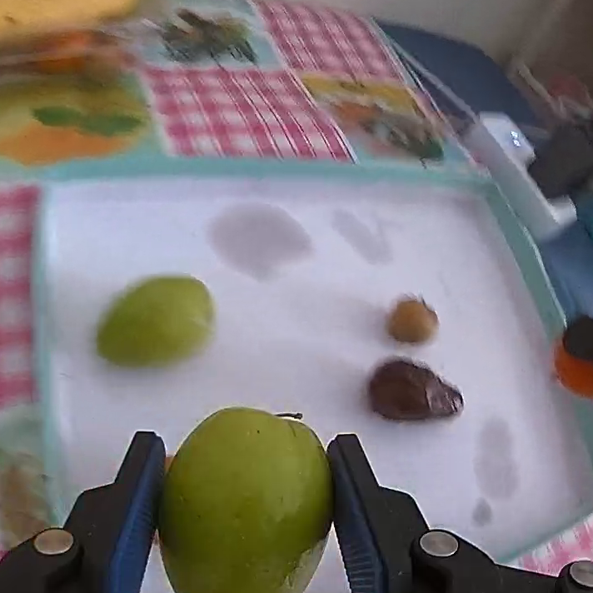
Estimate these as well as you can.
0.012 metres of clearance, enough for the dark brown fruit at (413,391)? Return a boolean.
false
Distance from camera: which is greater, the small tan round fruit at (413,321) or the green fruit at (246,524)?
the small tan round fruit
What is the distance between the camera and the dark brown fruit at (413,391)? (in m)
~0.221 metres
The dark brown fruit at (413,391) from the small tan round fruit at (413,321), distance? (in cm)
~4.4 centimetres
